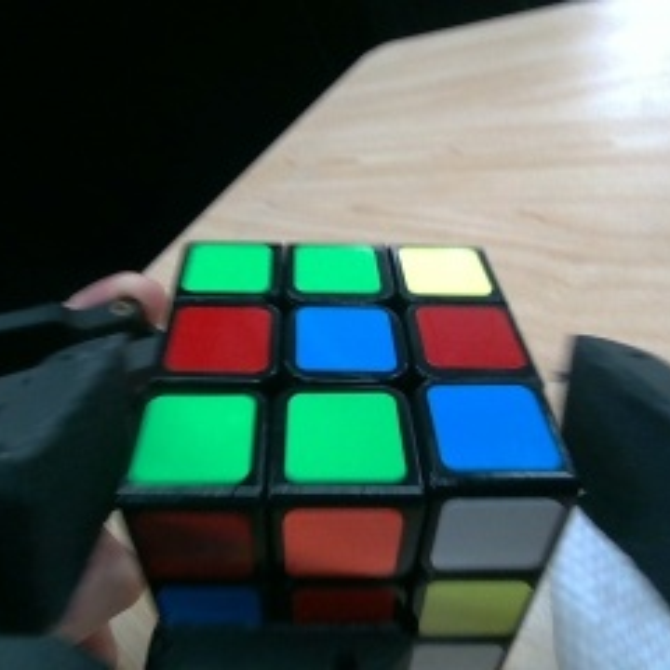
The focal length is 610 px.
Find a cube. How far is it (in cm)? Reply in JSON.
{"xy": [339, 406], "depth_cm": 7.4}
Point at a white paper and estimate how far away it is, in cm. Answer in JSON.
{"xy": [626, 587], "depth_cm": 16.6}
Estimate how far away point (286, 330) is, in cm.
8.3
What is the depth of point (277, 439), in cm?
7.9
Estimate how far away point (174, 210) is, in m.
1.151
